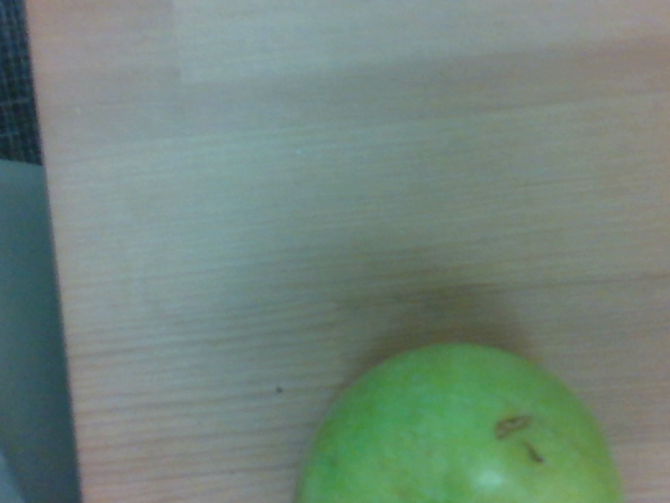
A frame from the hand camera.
1. Which object, pixel column 572, row 51 or pixel column 449, row 392, has more distance to the camera?
Pixel column 572, row 51
2. Range to pixel column 493, row 398?
Approximately 19.8 centimeters
3. Is pixel column 413, row 161 at less than 10 centimeters from the camera? Reply YES or NO.
NO
4. Could you estimate how far pixel column 656, row 302 is from the camera?
Approximately 24.2 centimeters
5. Looking at this photo, what's the depth of pixel column 176, row 328?
Approximately 24.7 centimeters
